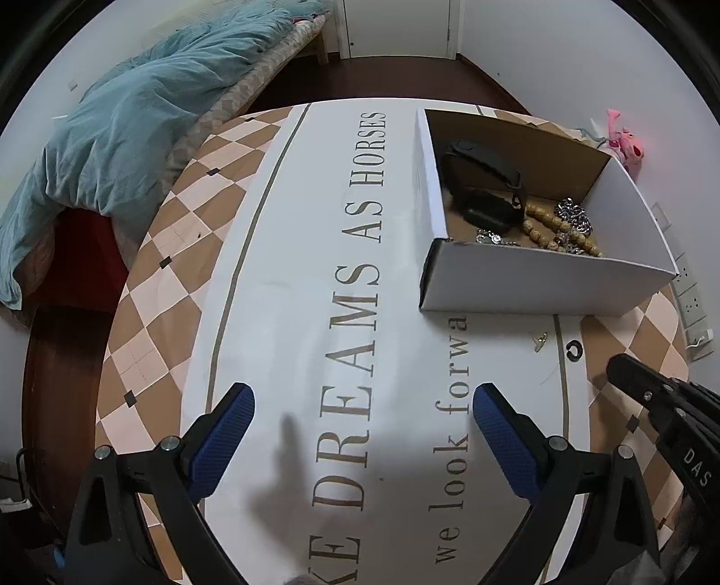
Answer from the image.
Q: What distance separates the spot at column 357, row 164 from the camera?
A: 8.9 in
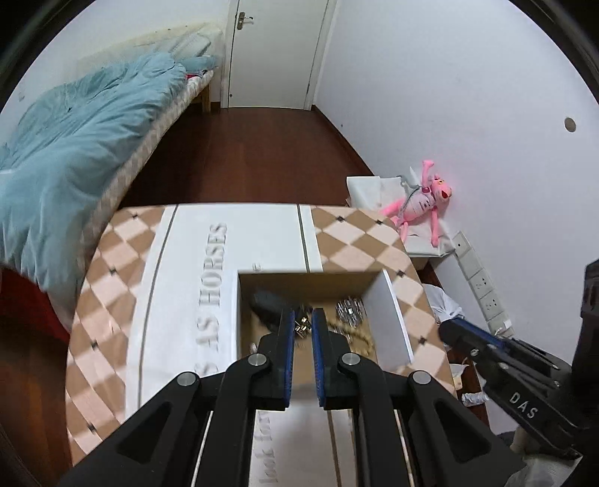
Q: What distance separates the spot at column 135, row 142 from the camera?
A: 18.1 in
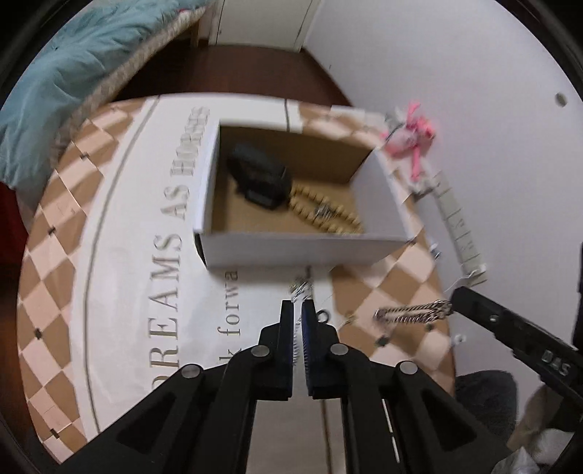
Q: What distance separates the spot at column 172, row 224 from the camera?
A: 7.8 in
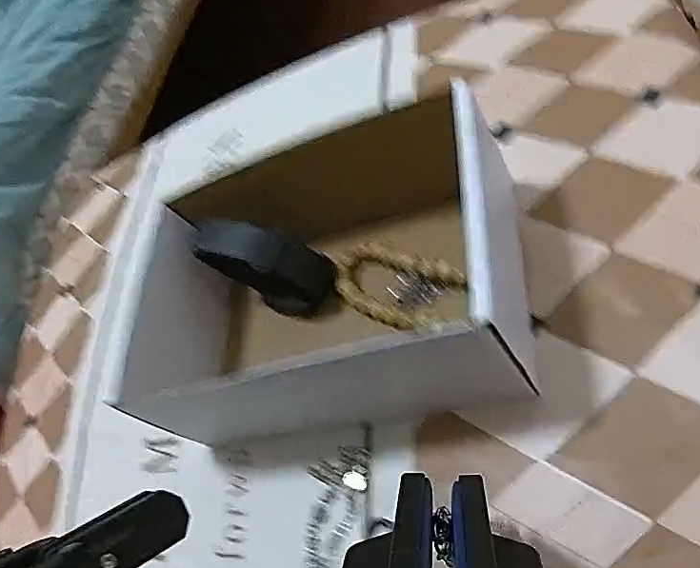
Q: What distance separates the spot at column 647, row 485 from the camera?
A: 7.3 in
